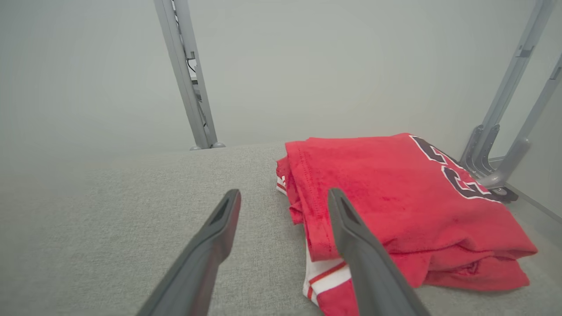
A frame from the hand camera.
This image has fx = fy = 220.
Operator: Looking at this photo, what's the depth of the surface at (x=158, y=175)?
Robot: The depth is 322 mm.
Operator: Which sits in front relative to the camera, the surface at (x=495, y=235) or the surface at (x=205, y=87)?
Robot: Pretty sure it's the surface at (x=495, y=235).
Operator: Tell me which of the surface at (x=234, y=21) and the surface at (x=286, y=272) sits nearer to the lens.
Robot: The surface at (x=286, y=272), I think.
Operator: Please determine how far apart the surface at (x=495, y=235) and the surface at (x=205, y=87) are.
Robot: Somewhere around 663 mm.
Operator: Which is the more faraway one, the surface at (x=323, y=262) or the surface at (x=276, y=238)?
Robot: I'd go with the surface at (x=276, y=238).
